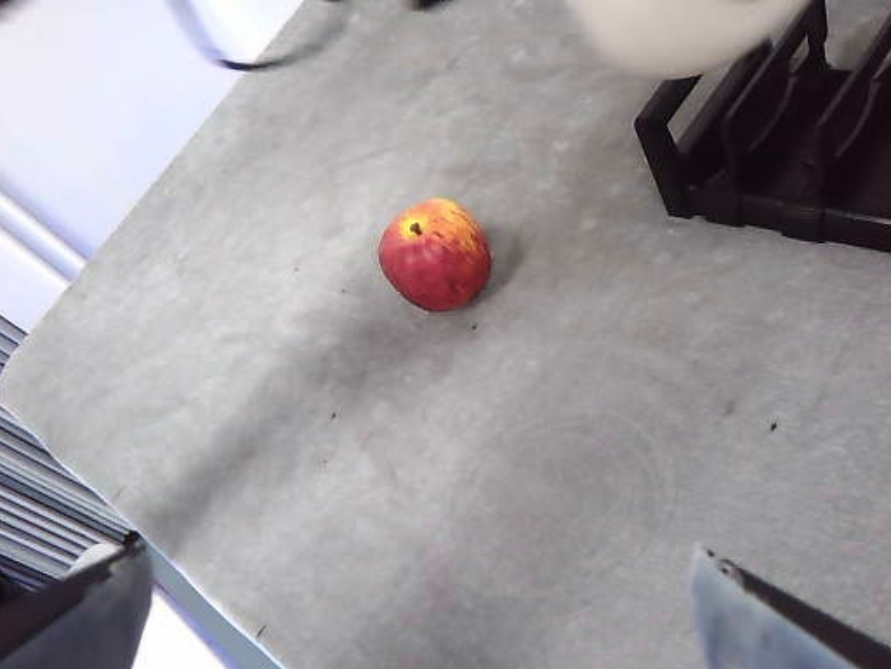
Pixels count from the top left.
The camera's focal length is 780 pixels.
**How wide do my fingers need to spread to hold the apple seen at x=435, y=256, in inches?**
About 2.9 inches, judging by the image.

